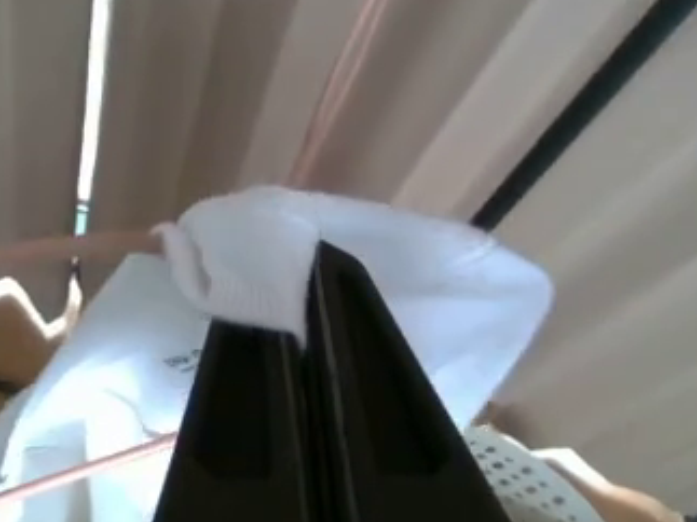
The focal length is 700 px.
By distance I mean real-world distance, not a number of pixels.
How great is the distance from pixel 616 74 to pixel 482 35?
1.015 ft

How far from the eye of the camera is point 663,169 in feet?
2.86

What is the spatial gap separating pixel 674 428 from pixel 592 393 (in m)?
0.18

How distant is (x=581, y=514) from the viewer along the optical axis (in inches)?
48.21

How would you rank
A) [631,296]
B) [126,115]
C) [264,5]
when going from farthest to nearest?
[631,296]
[126,115]
[264,5]

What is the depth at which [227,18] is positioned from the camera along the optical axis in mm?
800

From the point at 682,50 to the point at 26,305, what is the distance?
118.5 cm

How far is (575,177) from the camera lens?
911mm

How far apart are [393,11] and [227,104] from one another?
233 mm

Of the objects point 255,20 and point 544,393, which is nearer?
point 255,20

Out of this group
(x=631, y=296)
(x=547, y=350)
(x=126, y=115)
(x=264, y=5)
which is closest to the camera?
(x=264, y=5)

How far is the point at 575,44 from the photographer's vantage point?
745 mm

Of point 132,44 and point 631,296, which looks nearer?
point 132,44

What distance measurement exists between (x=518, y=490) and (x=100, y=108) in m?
0.95

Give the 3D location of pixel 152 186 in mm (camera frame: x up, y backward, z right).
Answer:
(112, -1036, -293)

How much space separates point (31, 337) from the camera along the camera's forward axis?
4.357 feet

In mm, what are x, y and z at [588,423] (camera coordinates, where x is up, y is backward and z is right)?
(-319, -1440, 460)

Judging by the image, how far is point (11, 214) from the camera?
1.16m

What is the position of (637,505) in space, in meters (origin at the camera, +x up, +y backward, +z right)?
(-0.547, -1.652, 0.636)

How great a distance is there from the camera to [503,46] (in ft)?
2.44

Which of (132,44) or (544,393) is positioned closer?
(132,44)

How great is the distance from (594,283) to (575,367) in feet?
0.79

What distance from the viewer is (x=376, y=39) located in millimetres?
818
